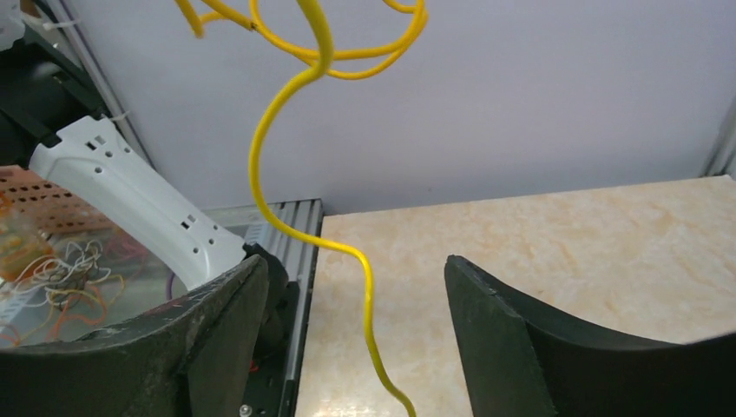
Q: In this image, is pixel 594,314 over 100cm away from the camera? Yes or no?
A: no
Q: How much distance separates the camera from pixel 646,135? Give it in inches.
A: It's 25.2in away.
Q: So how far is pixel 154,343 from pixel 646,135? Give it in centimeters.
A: I'd say 78.9cm.
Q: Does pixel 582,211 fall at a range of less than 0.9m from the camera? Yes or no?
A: yes
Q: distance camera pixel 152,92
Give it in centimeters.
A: Close to 59.8cm.
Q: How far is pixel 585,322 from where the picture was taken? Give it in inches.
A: Its depth is about 3.3in.
